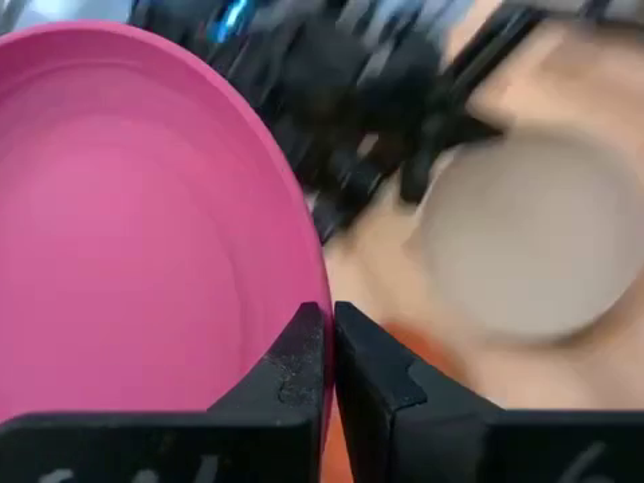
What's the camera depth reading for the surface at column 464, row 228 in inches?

Roughly 21.1 in.

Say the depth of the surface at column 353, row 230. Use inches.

Roughly 27.6 in.

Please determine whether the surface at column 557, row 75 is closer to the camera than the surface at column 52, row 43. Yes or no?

No.

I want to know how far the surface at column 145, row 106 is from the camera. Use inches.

Roughly 5.4 in.

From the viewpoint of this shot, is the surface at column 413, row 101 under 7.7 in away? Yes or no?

No.

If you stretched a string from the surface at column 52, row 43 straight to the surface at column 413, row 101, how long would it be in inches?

Roughly 12.5 in.

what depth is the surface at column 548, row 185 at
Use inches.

Roughly 18.9 in.

